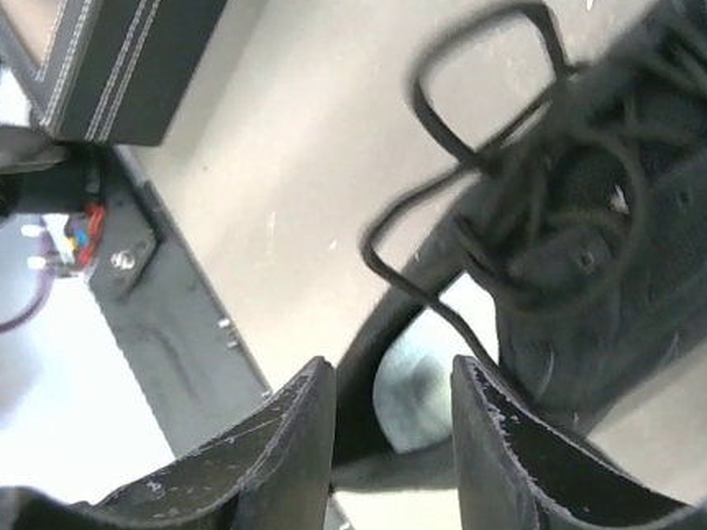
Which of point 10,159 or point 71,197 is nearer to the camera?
point 10,159

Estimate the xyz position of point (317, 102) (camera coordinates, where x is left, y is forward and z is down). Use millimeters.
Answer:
(19, 362, -90)

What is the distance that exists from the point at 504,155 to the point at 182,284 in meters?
0.313

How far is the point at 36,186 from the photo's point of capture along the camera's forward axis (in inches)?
17.98

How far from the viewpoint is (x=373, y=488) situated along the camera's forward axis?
0.705ft

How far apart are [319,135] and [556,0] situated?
0.147 metres

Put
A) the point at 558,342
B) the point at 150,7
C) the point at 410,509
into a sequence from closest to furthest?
the point at 558,342
the point at 410,509
the point at 150,7

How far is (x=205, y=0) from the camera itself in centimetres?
39.4

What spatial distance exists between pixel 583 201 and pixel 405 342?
0.113m

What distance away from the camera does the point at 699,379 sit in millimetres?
239

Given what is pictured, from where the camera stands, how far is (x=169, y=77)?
0.421 metres

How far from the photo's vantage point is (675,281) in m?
0.174

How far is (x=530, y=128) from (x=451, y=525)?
0.719ft

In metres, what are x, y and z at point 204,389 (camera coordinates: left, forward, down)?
(0.100, 0.443, 0.085)

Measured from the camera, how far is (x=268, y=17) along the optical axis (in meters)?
0.383

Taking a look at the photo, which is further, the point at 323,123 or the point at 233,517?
the point at 323,123

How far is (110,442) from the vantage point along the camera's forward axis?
1.740 feet

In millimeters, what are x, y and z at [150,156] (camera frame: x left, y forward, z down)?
(143, 470, -76)

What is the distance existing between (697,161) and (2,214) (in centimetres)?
42.5

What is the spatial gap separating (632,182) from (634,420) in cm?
13.5

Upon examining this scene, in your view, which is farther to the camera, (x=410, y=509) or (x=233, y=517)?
(x=410, y=509)

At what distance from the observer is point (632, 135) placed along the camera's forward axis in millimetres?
166

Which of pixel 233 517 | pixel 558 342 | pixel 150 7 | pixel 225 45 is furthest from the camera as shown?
pixel 225 45
